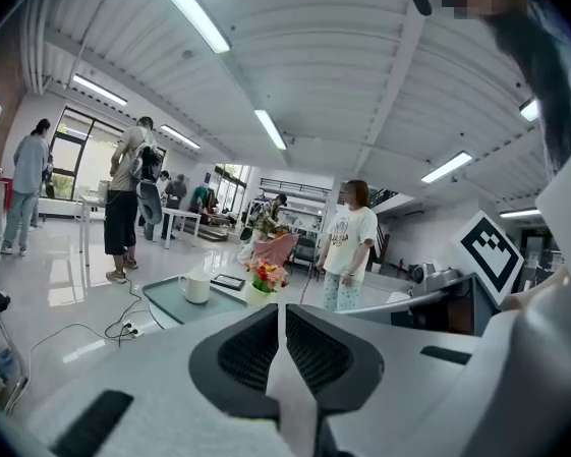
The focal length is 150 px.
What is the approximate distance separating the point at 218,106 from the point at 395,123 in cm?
299.4

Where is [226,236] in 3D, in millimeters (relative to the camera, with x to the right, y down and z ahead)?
(-1810, 248, 4539)

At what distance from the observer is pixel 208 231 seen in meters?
4.401

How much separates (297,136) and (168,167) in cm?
398.2

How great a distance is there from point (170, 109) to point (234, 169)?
2958mm

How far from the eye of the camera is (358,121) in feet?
6.751

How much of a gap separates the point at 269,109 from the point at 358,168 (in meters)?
2.394

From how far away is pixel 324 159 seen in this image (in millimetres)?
3674

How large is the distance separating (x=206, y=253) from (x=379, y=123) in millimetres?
3814

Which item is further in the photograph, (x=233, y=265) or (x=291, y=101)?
(x=233, y=265)

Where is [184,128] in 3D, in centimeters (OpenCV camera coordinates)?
(-237.2, -237.5, 288.2)

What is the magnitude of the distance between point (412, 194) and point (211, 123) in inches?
213.16

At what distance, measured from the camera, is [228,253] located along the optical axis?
3368 mm

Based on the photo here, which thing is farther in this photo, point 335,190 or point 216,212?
point 216,212

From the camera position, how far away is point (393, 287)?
3.511 metres

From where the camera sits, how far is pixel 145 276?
4.754ft

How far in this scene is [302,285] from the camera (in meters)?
2.633

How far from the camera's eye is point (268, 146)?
3611mm

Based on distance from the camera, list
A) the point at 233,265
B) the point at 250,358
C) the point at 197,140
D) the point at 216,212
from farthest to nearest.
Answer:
the point at 216,212
the point at 197,140
the point at 233,265
the point at 250,358

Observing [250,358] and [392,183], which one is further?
[392,183]

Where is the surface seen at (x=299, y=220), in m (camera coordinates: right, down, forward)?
(0.359, -0.206, 3.849)

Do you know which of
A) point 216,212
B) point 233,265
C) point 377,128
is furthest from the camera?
point 216,212

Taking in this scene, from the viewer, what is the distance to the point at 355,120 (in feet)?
6.732
